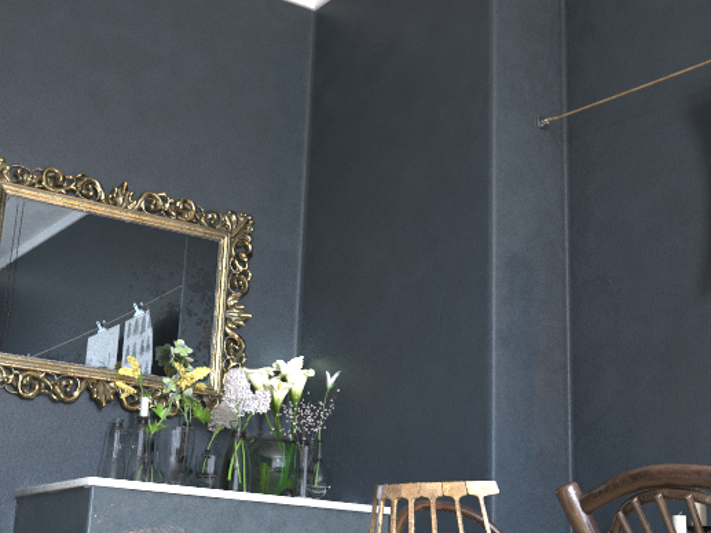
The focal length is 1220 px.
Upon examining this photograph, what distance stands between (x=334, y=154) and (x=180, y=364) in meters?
0.99

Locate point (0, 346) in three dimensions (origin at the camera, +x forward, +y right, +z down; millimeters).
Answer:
(3829, -1120, 254)

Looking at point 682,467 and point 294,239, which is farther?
point 294,239

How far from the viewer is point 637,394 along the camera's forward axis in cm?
345

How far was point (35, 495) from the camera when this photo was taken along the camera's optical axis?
12.0 feet

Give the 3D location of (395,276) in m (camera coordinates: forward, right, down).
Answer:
(4.03, 0.13, 0.03)

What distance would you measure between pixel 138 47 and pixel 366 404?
1527 mm

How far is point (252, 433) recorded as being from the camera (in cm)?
405

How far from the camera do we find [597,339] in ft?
11.9

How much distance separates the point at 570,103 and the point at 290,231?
1199 mm

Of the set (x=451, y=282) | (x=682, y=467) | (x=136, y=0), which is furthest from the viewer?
(x=136, y=0)

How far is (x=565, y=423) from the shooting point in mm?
3645

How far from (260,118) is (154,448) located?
1315 mm

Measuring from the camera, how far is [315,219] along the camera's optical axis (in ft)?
14.9

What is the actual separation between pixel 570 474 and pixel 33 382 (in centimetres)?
168

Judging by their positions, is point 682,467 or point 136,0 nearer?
point 682,467

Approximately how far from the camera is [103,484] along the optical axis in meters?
3.31

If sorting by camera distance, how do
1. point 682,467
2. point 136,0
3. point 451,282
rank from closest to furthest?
point 682,467 → point 451,282 → point 136,0

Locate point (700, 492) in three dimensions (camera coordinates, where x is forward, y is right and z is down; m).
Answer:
(1.33, 0.37, 0.24)

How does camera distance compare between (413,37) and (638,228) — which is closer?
(638,228)

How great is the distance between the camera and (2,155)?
13.1ft

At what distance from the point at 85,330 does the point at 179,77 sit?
1029mm

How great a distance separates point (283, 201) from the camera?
4.58 metres
